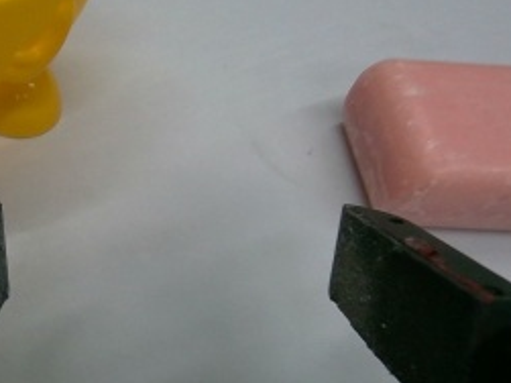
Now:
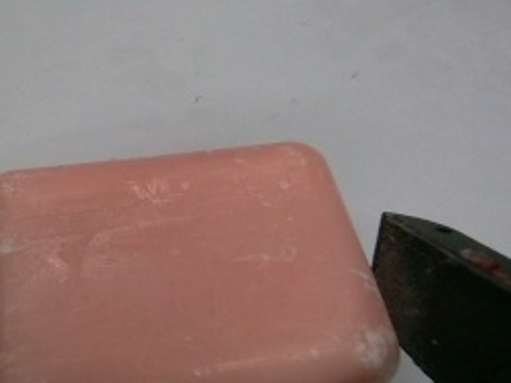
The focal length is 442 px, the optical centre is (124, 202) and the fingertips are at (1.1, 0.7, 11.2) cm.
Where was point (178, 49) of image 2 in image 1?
[421, 29]
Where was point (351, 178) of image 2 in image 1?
out of view
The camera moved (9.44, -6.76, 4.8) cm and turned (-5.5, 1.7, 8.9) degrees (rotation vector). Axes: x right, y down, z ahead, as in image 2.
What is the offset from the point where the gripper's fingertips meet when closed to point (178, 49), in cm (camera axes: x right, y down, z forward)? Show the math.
In image 1: (421, 29)
Lens distortion: small
Without the rotation = (421, 29) rotated by (5.5, -1.7, -8.9) degrees = (382, -63)
Parallax in x = 382 − 178 = 204 px
Pixels from centre = 382 − 124 = 258 px
Depth = (focal length × move right − pixels from centre × move ahead) / parallax = (442 × 9.44 − 258 × 4.8) / 204 = (4172.48 − 1238.4) / 204 = 2934.08 / 204 = 14.4 cm
Right of the camera = (x − centre x) × depth / focal length = (178 − 124) × 14.4 / 442 = 1.8 cm
Down from the camera = (y − centre y) × depth / focal length = (49 − 202) × 14.4 / 442 = -5.0 cm
From the fingertips = (right, down, depth) − fingertips = (1.8, -5.0, 14.4) − (1.1, 0.7, 11.2) = (0.7, -5.7, 3.2) cm
Between the fingers? no
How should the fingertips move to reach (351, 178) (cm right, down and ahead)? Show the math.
In image 1: out of view, so can't triangulate
Depth by eye ≈ 12.4 cm
Right of the camera = (x − centre x) × depth / focal length = (351 − 124) × 12.4 / 442 = 6.4 cm
Down from the camera = (y − centre y) × depth / focal length = (178 − 202) × 12.4 / 442 = -0.7 cm
From the fingertips = (right, down, depth) − fingertips = (6.4, -0.7, 12.4) − (1.1, 0.7, 11.2) = (5.3, -1.4, 1.2) cm
Between the fingers? no
